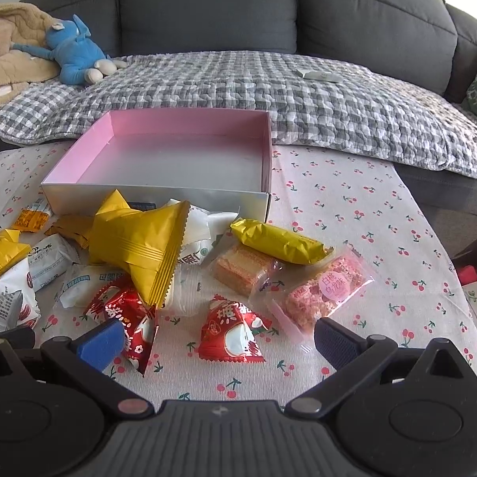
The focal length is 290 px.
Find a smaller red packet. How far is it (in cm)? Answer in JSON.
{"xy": [226, 330], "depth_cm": 18.0}
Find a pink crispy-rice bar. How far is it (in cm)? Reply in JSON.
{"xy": [305, 303], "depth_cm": 20.6}
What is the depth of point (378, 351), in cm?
7.6
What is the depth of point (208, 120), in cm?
40.4
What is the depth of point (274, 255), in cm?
23.6
